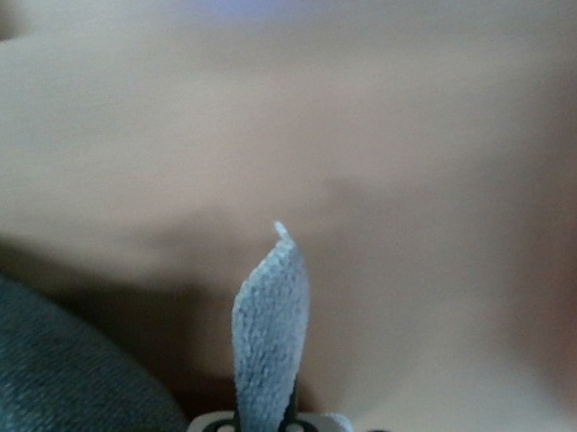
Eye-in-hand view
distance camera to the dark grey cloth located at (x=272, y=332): 12.3cm
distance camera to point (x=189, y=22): 15.6cm
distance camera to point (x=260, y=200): 18.6cm
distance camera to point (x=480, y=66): 16.7cm
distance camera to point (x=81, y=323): 18.8cm
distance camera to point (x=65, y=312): 18.8cm
